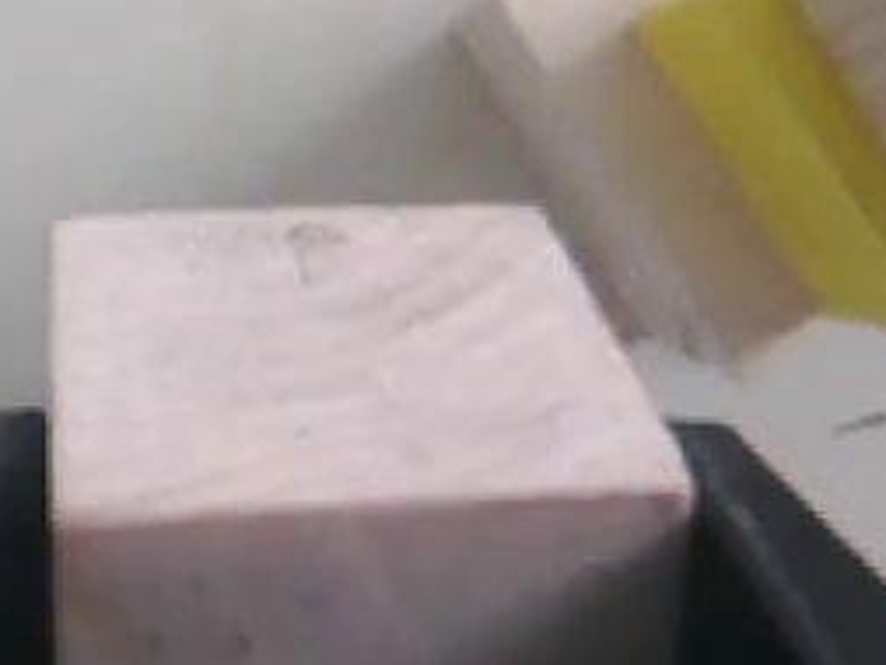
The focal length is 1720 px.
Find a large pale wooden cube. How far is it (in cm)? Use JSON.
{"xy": [369, 477], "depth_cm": 10.2}
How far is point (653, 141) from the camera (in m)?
0.295
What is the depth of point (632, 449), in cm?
10.4
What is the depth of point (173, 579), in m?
0.097
